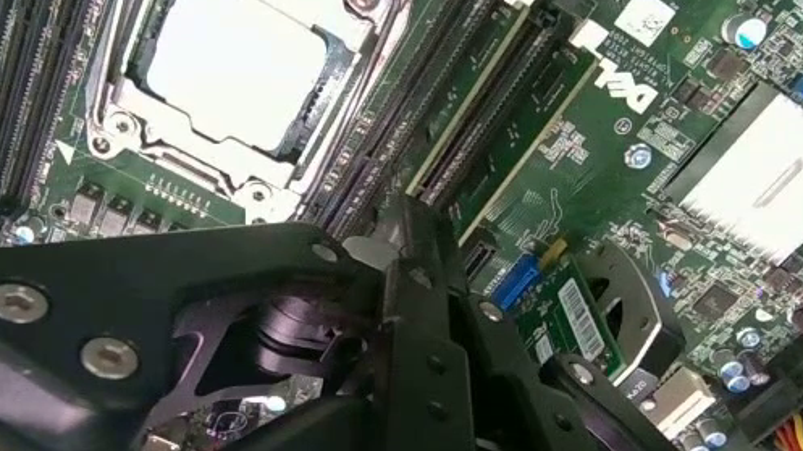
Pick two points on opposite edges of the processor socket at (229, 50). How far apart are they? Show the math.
Real size: about 7.5 cm
Edge pixels: (114, 15), (367, 92)
Size in pixels = sqrt((367 - 114)^2 + (92 - 15)^2) = 264 px
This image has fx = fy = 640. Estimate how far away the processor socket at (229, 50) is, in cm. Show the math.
Depth = focal length * real size / size in pixels = 640 * 7.5 / 264 = 18.2 cm
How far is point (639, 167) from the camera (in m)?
0.200
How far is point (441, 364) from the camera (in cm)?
9.7
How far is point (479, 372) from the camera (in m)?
0.114
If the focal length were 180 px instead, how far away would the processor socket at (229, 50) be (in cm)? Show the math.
Depth = focal length * real size / size in pixels = 180 * 7.5 / 264 = 5.1 cm
